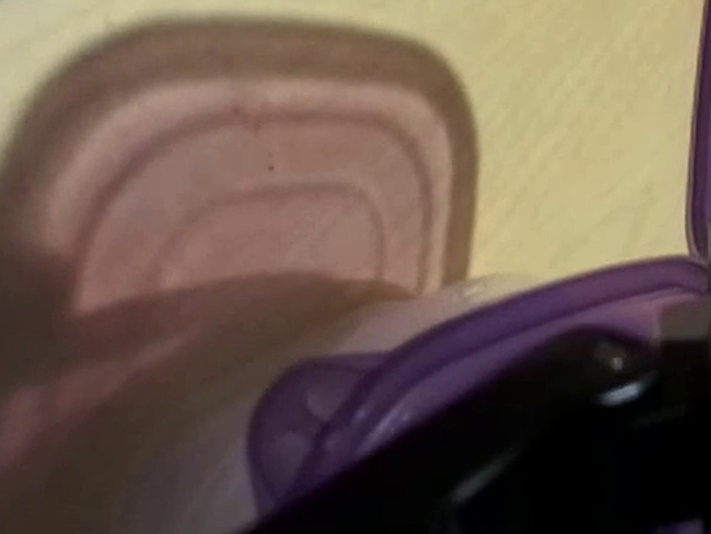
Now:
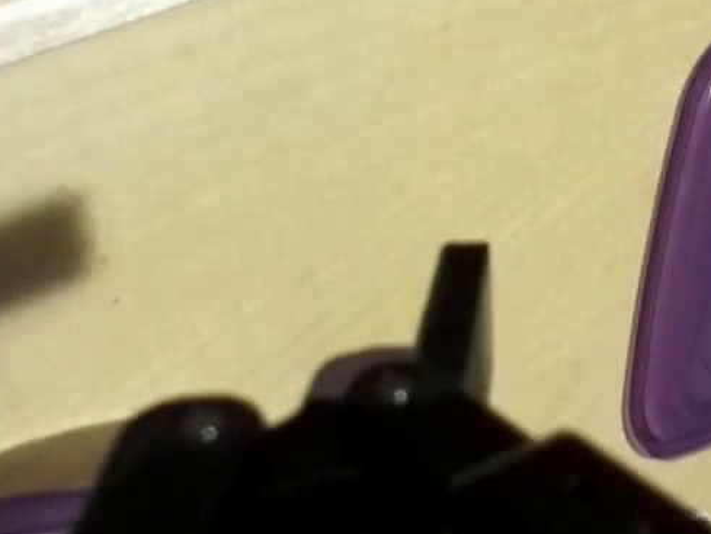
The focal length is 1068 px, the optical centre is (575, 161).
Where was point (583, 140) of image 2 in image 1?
out of view
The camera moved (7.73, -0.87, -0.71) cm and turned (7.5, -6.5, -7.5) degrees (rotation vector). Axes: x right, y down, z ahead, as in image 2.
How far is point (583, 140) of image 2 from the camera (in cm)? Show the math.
In image 1: out of view, so can't triangulate
Depth ≈ 42.5 cm
